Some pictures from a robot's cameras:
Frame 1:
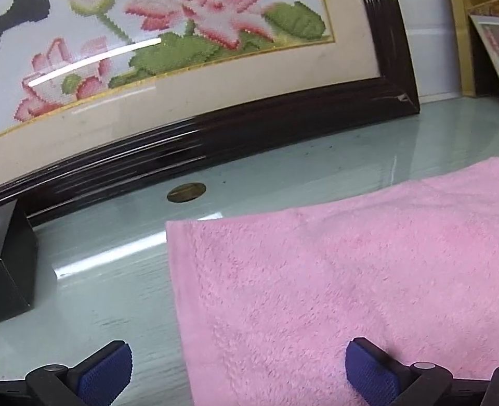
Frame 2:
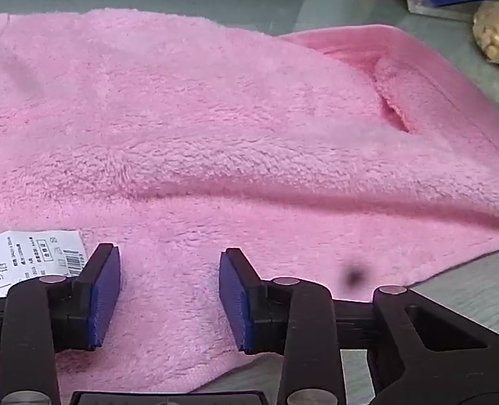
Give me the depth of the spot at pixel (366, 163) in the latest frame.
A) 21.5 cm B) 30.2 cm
A
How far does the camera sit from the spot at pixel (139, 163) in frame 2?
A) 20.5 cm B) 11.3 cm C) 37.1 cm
A
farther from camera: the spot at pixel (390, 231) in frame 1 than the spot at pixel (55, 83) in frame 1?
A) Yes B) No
B
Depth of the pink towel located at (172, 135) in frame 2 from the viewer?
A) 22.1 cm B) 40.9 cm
A
